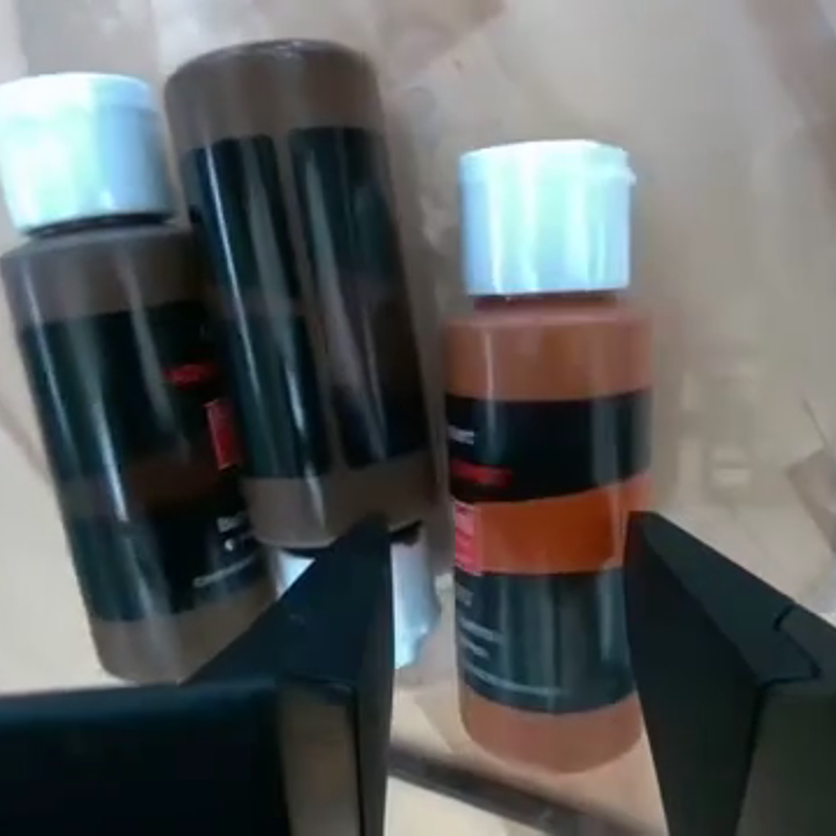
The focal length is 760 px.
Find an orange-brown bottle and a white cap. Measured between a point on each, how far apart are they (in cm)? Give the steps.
Orange-brown bottle: at (546, 347), depth ≈ 9.9 cm
White cap: at (546, 189), depth ≈ 10.1 cm
Offset in the image plane ≈ 2.1 cm
Depth offset = 10.1 - 9.9 = 0.2 cm
Straight-line distance = √(offset in the image plane² + depth offset²) = √(2.1² + 0.2²) = 2.1 cm
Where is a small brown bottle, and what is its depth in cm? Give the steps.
Pixel: (103, 279)
Edge pixels: (34, 396), (212, 351)
Size in the image = √((212 - 34)² + (396 - 351)²) = 184 px
True size ≈ 2.7 cm
Distance from the camera = focal length × true size / size in the image = 760 × 2.7 / 184 = 11.2 cm
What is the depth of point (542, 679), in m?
0.107
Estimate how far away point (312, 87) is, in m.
0.102
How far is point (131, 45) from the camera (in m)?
0.140
